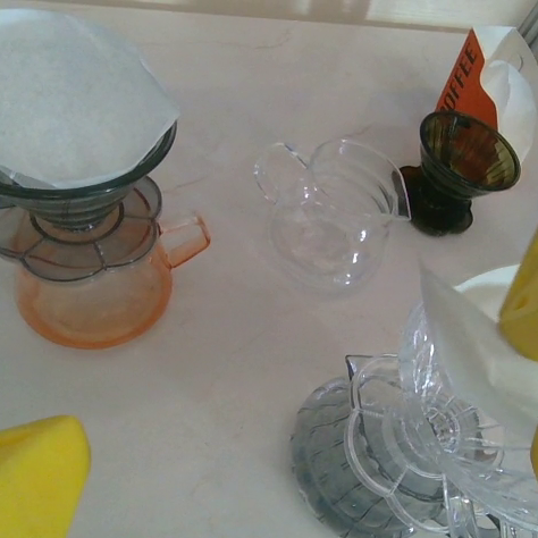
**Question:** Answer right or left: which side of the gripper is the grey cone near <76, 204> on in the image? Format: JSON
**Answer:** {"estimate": "left"}

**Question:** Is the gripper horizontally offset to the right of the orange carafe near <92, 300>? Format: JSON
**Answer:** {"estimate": true}

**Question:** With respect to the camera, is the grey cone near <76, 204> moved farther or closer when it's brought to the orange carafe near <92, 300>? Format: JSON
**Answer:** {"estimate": "farther"}

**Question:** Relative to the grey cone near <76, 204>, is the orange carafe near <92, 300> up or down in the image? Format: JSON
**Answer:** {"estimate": "down"}

